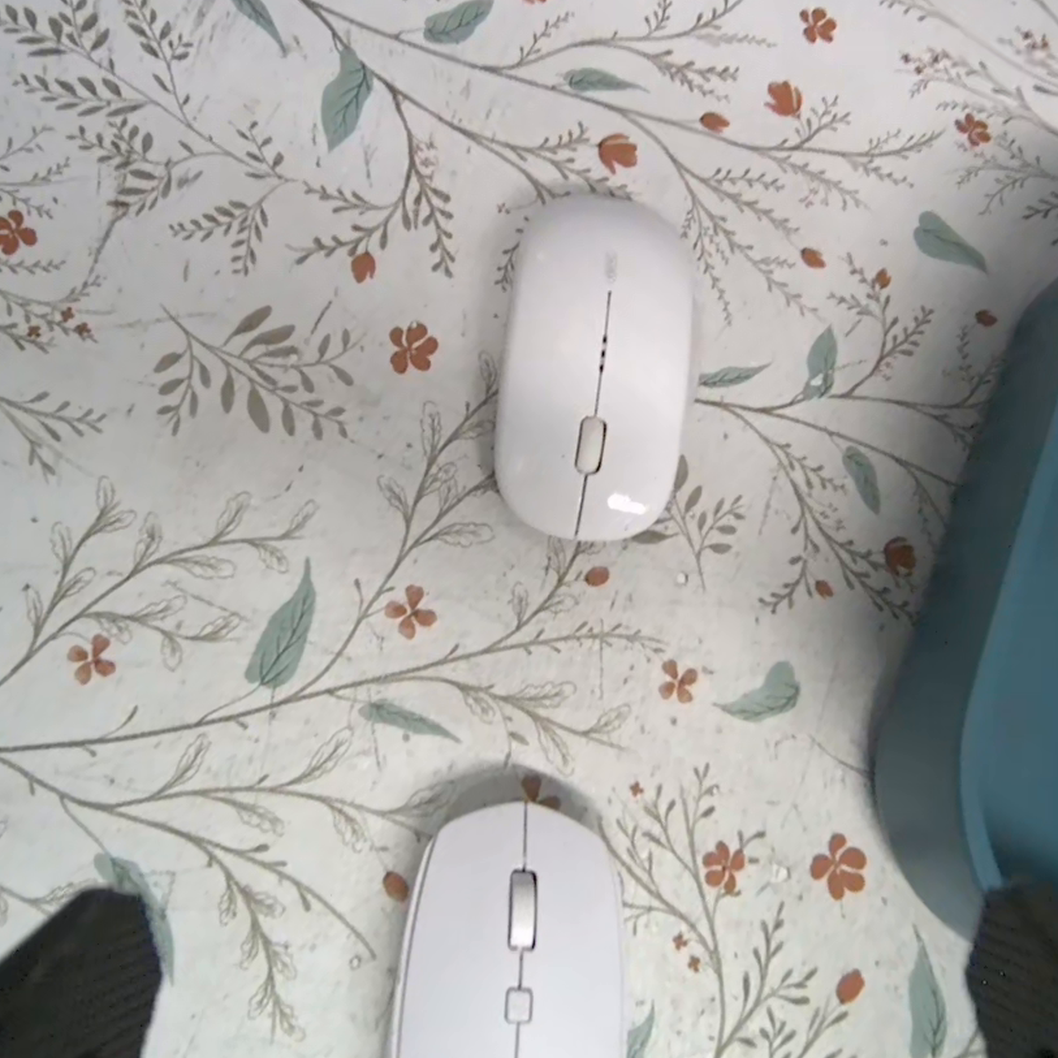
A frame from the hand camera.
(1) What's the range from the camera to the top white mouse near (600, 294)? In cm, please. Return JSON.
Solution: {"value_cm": 27}
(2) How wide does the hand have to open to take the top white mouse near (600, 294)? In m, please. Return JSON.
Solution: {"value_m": 0.06}
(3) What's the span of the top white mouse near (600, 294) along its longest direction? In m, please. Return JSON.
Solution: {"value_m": 0.10}
